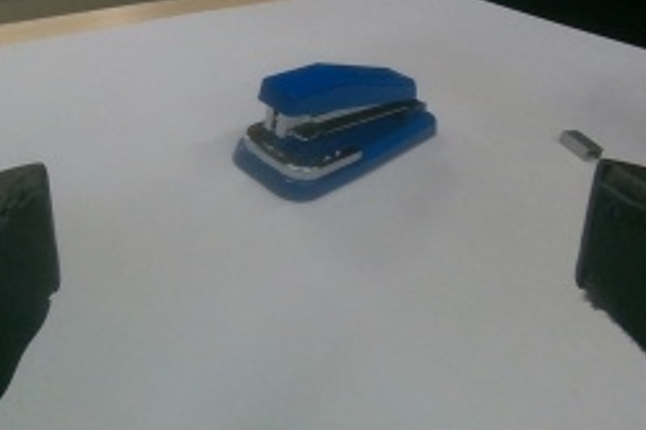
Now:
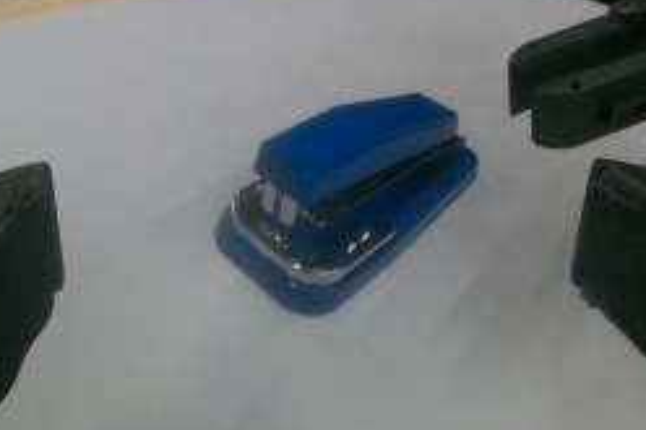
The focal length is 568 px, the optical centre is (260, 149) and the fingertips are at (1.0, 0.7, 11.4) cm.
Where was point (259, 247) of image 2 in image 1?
[262, 157]
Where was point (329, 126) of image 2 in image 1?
[312, 72]
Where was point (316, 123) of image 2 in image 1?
[303, 71]
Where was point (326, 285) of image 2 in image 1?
[309, 180]
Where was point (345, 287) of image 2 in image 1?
[324, 184]
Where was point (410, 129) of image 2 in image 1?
[375, 82]
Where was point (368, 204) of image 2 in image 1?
[343, 134]
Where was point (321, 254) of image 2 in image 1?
[306, 160]
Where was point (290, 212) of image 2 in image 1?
[282, 128]
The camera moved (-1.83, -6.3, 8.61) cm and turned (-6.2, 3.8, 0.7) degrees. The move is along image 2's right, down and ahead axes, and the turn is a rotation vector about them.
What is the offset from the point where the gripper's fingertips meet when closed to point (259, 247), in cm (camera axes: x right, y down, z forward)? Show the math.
Same point in image 1: (262, 157)
Lens distortion: small
Corrected for the turn = (262, 157) rotated by (6.2, -3.8, -0.7) degrees = (224, 96)
Parallax in y = 96 − 247 = -151 px
Pixels from centre = 96 − 149 = -53 px
Depth = (focal length × move down − pixels from centre × move ahead) ÷ parallax = (568 × (-6.3) − (-53) × 8.61) ÷ (-151) = (-3578.4 − (-456.33)) ÷ (-151) = -3122.07 ÷ (-151) = 20.7 cm
Right of the camera = (x − centre x) × depth ÷ focal length = (259 − 260) × 20.7 ÷ 568 = 0.0 cm
Down from the camera = (y − centre y) × depth ÷ focal length = (247 − 149) × 20.7 ÷ 568 = 3.6 cm
From the fingertips = (right, down, depth) − fingertips = (0.0, 3.6, 20.7) − (1.0, 0.7, 11.4) = (-1.0, 2.9, 9.3) cm
Between the fingers? no
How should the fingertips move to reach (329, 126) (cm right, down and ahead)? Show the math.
Same point in image 1: (312, 72)
Lens distortion: small
Corrected for the turn = (312, 72) rotated by (6.2, -3.8, -0.7) degrees = (274, 8)
Parallax in y = 8 − 126 = -118 px
Pixels from centre = 8 − 149 = -141 px
Depth = (focal length × move down − pixels from centre × move ahead) ÷ parallax = (568 × (-6.3) − (-141) × 8.61) ÷ (-118) = (-3578.4 − (-1214.01)) ÷ (-118) = -2364.39 ÷ (-118) = 20.0 cm
Right of the camera = (x − centre x) × depth ÷ focal length = (329 − 260) × 20.0 ÷ 568 = 2.4 cm
Down from the camera = (y − centre y) × depth ÷ focal length = (126 − 149) × 20.0 ÷ 568 = -0.8 cm
From the fingertips = (right, down, depth) − fingertips = (2.4, -0.8, 20.0) − (1.0, 0.7, 11.4) = (1.4, -1.5, 8.6) cm
Between the fingers? no
